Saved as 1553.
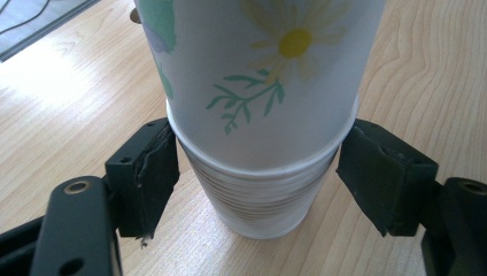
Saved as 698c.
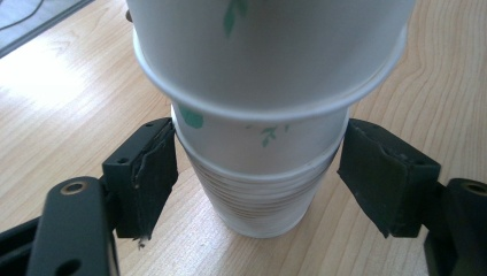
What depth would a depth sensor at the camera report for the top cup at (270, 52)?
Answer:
43 millimeters from the camera.
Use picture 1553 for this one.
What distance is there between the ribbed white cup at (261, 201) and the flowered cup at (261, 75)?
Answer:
Somewhere around 55 millimeters.
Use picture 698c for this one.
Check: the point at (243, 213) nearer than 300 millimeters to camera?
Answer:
yes
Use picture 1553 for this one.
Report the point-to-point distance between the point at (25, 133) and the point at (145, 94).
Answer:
Looks like 113 millimeters.
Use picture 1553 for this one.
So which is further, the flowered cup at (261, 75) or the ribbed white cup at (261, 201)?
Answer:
The ribbed white cup is deeper.
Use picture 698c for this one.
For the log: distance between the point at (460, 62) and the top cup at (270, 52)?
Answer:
~292 millimeters
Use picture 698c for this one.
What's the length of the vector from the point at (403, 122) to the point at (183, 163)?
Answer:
Roughly 185 millimeters.
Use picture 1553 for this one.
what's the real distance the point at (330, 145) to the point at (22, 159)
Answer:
I'd say 255 millimeters.
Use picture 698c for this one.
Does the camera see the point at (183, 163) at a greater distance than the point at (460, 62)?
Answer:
no
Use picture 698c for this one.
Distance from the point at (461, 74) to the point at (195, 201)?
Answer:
Roughly 268 millimeters.
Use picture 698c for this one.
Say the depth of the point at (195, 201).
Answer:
About 181 millimeters.
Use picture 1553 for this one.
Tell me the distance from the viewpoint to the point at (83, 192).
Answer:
The point at (83, 192) sits about 65 millimeters away.
